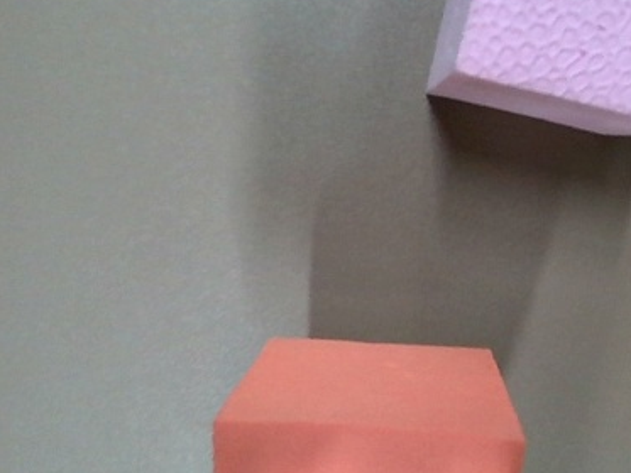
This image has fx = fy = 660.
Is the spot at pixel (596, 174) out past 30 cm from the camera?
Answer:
Nope.
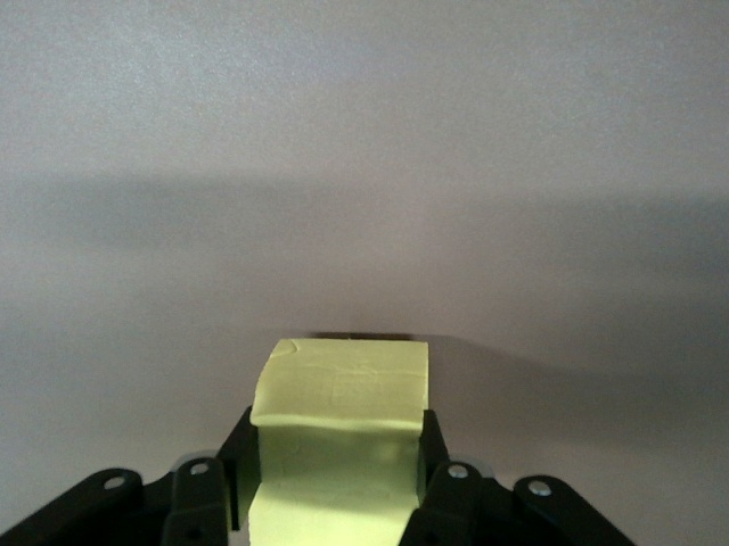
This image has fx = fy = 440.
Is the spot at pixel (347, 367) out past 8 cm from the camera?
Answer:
Yep.
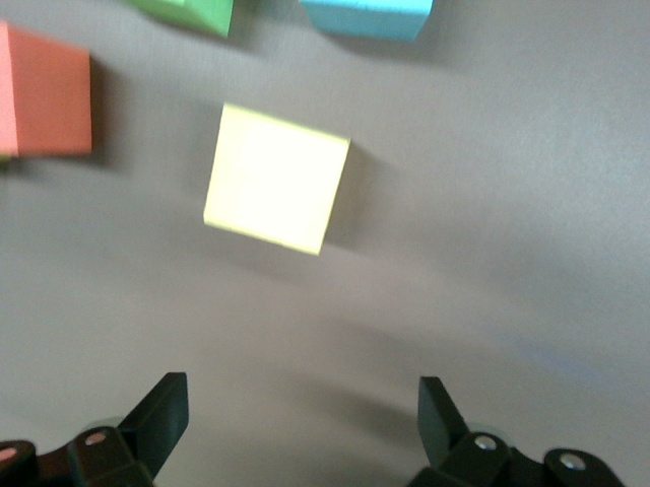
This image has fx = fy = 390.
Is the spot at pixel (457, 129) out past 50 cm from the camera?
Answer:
Nope.
